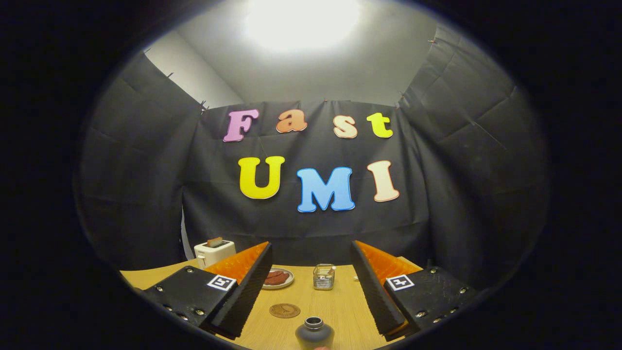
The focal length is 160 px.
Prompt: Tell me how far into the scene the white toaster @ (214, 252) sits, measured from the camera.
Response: About 50.2 cm.

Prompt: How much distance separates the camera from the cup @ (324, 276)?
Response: About 48.2 cm.

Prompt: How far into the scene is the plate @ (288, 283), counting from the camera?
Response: About 49.1 cm.

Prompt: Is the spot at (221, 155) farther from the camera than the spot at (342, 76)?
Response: No.

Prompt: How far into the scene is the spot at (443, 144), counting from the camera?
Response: About 63.3 cm.

